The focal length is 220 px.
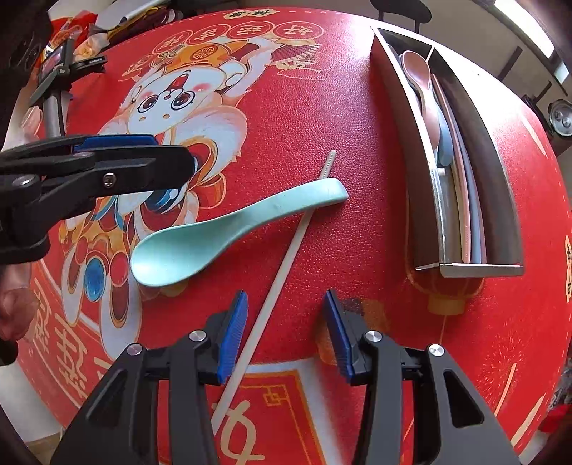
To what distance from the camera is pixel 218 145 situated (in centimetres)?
15.9

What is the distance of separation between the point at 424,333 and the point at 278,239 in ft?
0.40

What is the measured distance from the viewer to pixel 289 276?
0.13 metres

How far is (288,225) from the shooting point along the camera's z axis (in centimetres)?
14.1

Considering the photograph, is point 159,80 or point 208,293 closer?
point 208,293

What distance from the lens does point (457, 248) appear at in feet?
0.43

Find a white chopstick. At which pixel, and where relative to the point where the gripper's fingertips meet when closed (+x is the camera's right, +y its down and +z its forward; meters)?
(282, 275), offset (-0.002, -0.014, 0.003)

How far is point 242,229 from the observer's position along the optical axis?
0.404ft

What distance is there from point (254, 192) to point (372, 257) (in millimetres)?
90

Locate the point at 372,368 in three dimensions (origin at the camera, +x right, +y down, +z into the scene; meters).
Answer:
(0.030, 0.044, 0.060)

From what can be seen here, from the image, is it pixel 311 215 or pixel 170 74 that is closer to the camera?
pixel 311 215

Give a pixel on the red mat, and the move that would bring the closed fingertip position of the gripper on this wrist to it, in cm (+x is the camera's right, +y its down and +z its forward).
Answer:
(358, 118), offset (6.2, -13.9, 3.2)

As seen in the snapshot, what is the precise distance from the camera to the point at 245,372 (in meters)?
0.12

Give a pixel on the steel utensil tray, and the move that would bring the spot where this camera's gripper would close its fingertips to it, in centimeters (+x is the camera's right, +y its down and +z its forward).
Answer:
(465, 267), offset (9.7, -2.1, -4.0)

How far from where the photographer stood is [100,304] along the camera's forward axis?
0.436 ft

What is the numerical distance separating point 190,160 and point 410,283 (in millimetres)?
147

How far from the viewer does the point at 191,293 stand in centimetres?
13.4

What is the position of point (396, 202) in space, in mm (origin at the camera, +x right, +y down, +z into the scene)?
(81, -25, 142)

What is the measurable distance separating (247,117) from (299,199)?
0.10m

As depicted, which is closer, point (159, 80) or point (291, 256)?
point (291, 256)
